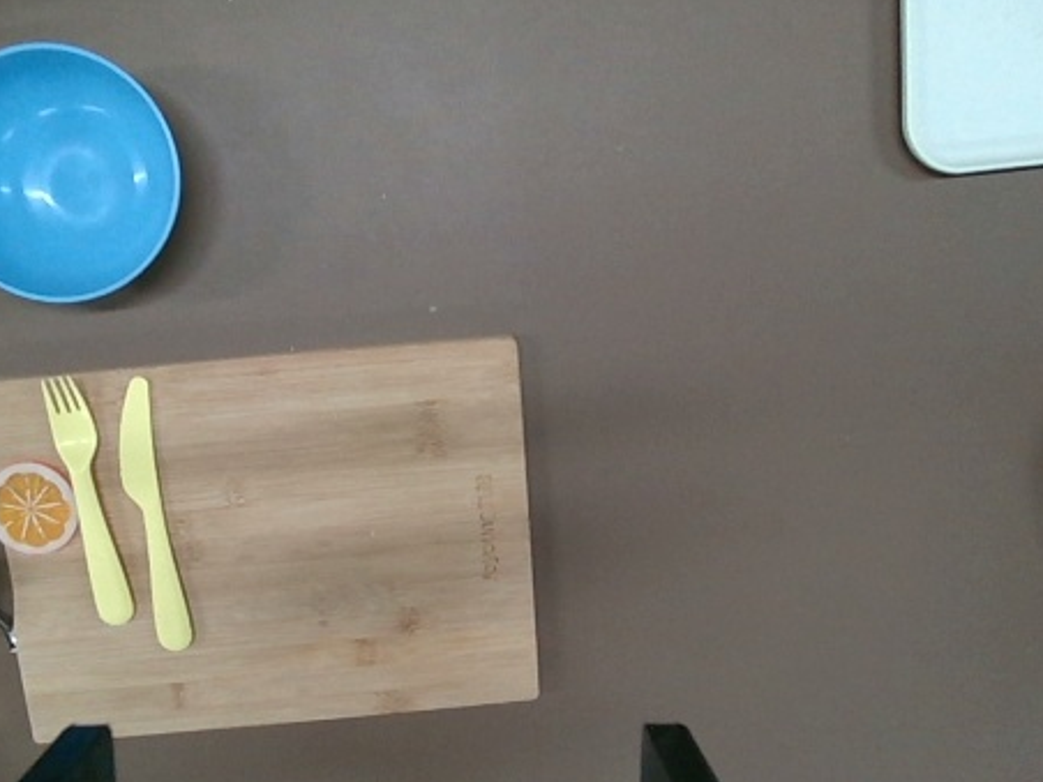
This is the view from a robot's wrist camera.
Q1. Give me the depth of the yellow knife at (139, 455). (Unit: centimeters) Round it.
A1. About 54cm.

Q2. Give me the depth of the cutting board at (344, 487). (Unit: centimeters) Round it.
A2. About 55cm.

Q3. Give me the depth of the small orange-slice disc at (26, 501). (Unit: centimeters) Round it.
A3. About 54cm.

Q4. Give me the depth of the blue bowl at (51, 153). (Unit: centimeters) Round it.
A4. About 51cm.

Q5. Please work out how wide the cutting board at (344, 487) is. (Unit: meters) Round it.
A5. About 0.32m.

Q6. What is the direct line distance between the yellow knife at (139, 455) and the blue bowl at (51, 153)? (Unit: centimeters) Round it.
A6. About 18cm.

